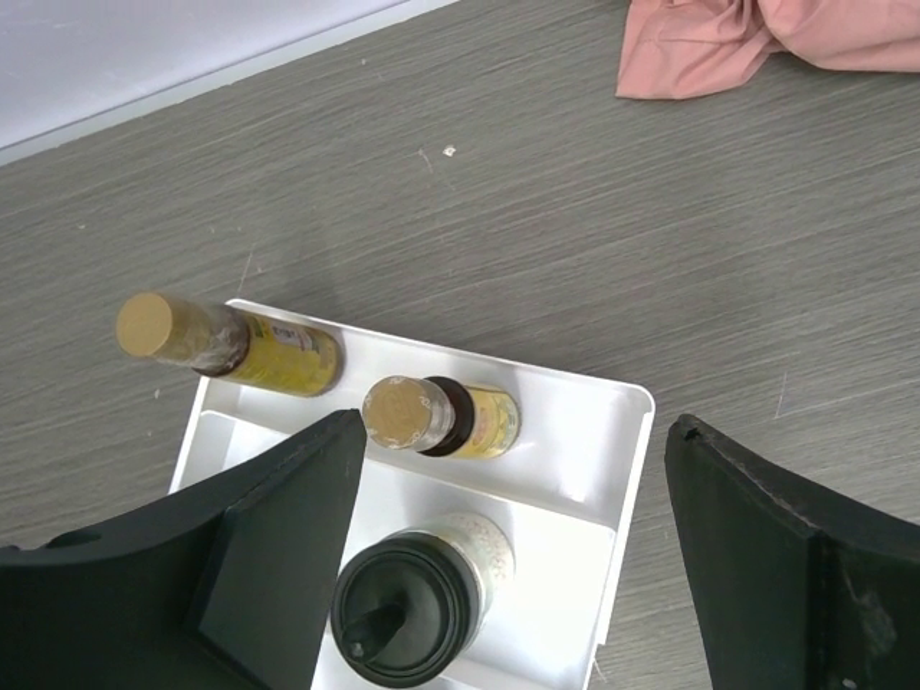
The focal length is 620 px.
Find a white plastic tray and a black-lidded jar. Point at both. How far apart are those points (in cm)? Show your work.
White plastic tray: at (557, 489), depth ≈ 36.8 cm
Black-lidded jar: at (420, 582), depth ≈ 26.3 cm
Difference in the image plane ≈ 6.6 cm
Depth difference = 36.8 − 26.3 = 10.5 cm
Distance = √(difference in the image plane² + depth difference²) = √(6.6² + 10.5²) = 12.4 cm
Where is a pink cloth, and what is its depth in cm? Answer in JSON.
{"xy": [700, 43], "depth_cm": 37.1}
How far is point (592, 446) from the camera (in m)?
0.37
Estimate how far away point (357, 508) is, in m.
0.39
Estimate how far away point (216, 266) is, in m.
0.43
